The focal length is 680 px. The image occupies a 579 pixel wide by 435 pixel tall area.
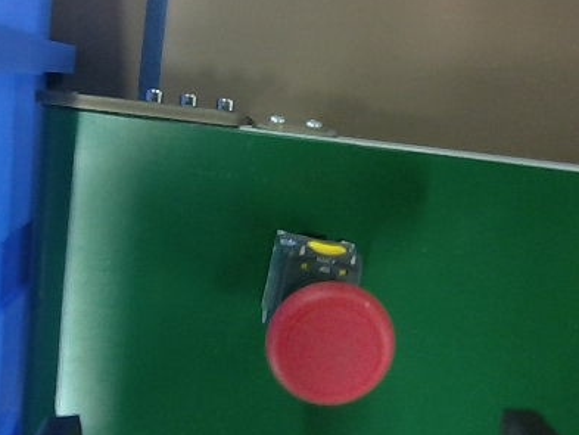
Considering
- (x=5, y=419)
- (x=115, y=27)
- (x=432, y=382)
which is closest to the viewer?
(x=5, y=419)

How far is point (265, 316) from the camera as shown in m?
0.272

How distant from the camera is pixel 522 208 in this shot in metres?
0.278

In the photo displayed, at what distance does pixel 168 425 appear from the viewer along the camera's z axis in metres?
0.283

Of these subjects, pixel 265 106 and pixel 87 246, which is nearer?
pixel 87 246

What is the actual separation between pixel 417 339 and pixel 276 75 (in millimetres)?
139

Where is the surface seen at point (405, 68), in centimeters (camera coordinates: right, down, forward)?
(5.6, -7.2, 33.5)

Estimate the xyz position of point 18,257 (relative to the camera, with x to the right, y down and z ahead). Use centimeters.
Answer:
(-10.5, 1.6, 26.0)

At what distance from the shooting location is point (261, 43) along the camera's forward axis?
32.6 centimetres

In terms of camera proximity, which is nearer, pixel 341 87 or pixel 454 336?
pixel 454 336

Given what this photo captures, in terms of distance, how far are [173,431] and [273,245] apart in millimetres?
88

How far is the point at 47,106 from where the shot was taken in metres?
0.255

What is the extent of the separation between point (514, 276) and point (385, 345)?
0.256 ft

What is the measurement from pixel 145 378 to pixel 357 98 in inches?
6.48

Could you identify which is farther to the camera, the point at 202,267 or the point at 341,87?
the point at 341,87

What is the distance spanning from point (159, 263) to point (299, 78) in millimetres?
119

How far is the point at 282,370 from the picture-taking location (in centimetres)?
23.5

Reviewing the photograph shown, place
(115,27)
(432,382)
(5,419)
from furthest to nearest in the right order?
(115,27) → (432,382) → (5,419)

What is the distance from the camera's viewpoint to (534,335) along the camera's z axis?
11.36 inches

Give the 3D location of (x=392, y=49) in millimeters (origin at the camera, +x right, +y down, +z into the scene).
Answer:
(50, -81, 332)

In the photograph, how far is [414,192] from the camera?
273mm

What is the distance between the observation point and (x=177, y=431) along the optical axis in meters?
0.284

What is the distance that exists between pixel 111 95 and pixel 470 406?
213 mm
